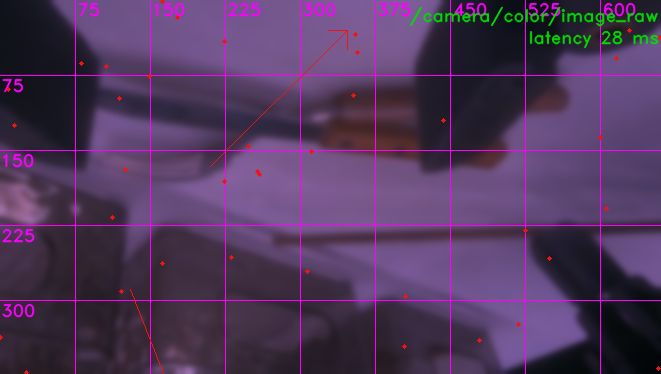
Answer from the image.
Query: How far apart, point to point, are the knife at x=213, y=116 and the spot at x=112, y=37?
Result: 4.7 centimetres.
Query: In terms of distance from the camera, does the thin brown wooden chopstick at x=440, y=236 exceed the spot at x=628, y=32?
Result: Yes.
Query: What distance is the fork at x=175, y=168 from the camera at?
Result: 21.9 centimetres.
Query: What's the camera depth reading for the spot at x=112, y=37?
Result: 17.4 centimetres.
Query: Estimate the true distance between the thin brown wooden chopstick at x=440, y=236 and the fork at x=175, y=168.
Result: 17.3 centimetres.
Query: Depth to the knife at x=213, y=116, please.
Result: 19.1 centimetres.
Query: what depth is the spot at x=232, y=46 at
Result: 18.6 centimetres.
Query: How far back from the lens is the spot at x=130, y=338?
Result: 24.0 centimetres.
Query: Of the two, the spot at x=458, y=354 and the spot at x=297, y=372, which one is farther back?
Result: The spot at x=458, y=354.
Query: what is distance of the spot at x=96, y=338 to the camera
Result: 19.9 centimetres.
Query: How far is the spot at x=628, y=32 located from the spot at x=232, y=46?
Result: 14.8 centimetres.
